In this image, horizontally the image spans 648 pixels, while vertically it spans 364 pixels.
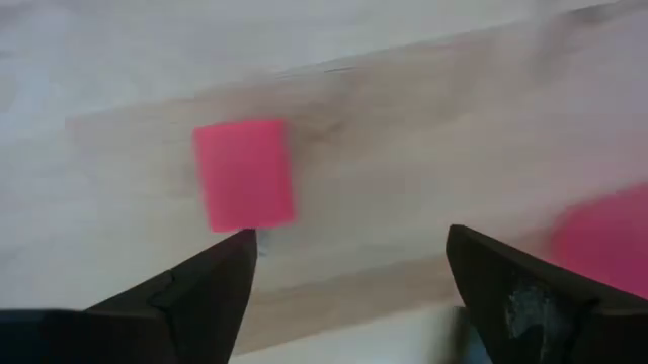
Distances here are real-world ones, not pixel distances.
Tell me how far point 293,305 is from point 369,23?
13.1 centimetres

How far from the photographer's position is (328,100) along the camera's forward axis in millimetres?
139

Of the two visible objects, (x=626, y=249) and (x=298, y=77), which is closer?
(x=298, y=77)

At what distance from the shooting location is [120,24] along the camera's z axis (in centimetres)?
12.3

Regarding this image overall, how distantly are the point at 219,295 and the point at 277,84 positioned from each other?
3.51 inches

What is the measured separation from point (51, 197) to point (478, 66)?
0.623 feet

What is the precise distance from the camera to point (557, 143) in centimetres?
15.6

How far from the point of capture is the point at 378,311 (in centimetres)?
16.4

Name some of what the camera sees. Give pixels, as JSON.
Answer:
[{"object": "small flat red block", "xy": [245, 174]}]

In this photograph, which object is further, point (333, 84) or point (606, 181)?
point (606, 181)

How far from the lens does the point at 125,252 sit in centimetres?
14.3

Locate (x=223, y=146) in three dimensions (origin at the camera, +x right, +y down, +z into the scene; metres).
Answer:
(-0.036, -0.014, 0.115)

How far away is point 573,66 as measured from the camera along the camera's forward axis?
0.148 meters

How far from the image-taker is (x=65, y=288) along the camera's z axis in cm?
14.3

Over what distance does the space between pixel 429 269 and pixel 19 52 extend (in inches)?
7.62

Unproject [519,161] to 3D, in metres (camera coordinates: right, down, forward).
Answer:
(0.093, -0.012, 0.156)

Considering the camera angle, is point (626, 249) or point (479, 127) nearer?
point (479, 127)

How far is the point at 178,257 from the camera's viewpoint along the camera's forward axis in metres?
0.146
